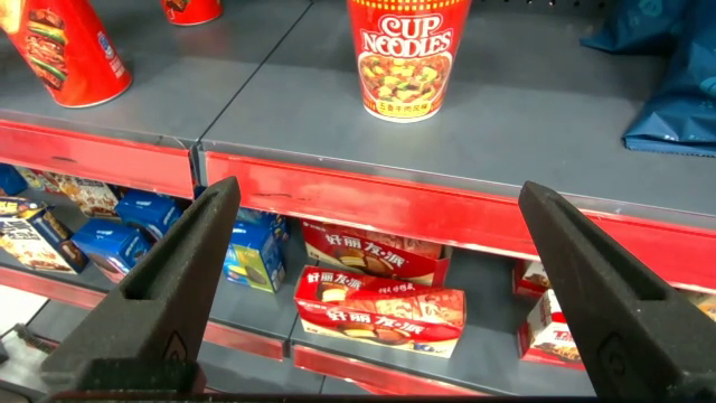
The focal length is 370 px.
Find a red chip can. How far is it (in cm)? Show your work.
Pixel: (56, 31)
Opposite edges: (32, 67), (98, 19)
Apparent size = sqrt((98 - 32)^2 + (67 - 19)^2) = 82 px
Real size: about 6.4 cm
Depth = focal length * real size / apparent size = 370 * 6.4 / 82 = 28.9 cm
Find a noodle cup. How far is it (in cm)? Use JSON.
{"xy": [406, 29], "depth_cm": 24.1}
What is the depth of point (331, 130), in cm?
29.8
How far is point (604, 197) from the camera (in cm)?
24.4
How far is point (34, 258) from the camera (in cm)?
66.1
